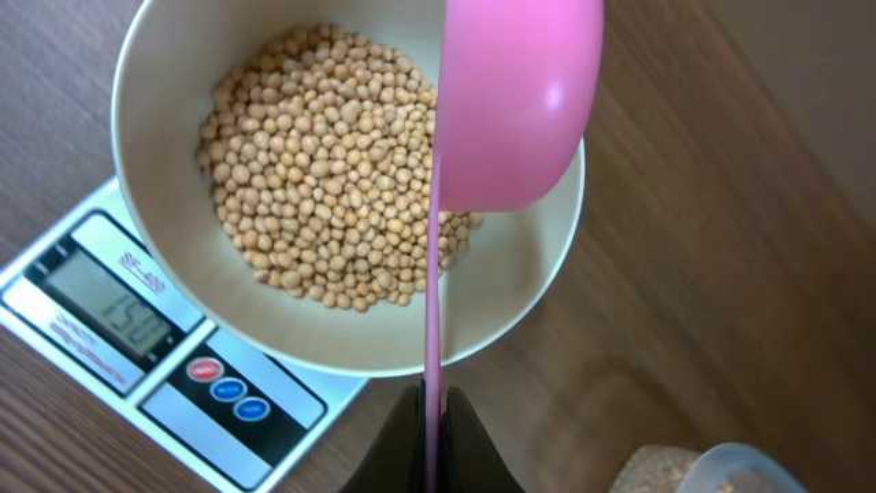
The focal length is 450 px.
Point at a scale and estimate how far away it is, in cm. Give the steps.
Pixel: (236, 408)
Edge pixels: (41, 237), (307, 449)
Size in the image = √((307 − 41)² + (449 − 237)²) = 340 px
True size ≈ 15.2 cm
Distance = focal length × true size ÷ size in the image = 450 × 15.2 ÷ 340 = 20.1 cm
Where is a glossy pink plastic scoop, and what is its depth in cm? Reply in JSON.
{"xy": [522, 48], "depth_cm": 9.3}
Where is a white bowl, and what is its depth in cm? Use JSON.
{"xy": [196, 36], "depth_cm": 15.9}
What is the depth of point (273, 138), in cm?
18.4
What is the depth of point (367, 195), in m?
0.197
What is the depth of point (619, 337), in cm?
31.0
